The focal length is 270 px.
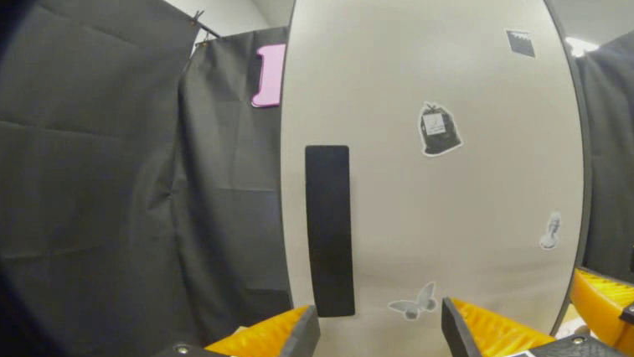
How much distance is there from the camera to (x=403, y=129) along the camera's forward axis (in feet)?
0.56

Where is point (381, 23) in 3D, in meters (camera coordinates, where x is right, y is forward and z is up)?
(0.043, 0.168, 0.135)

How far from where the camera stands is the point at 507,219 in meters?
0.16

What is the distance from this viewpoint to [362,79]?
0.17m

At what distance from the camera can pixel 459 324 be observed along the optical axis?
100mm

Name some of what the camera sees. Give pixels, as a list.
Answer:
- closed cabinet door (440, 194)

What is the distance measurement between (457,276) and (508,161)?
0.352 ft

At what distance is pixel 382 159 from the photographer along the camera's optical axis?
0.17 meters

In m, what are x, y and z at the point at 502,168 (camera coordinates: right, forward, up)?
(0.133, 0.161, 0.007)

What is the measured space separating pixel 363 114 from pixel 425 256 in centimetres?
12.1

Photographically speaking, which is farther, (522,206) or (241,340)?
(522,206)

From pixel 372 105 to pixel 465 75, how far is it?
0.08m

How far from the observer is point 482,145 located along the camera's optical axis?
16.3 centimetres

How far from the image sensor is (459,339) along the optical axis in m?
0.09

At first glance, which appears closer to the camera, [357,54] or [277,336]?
[277,336]

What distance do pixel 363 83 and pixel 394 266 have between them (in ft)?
0.48

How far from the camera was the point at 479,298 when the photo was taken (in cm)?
16.7

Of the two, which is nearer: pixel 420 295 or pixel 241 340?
pixel 241 340
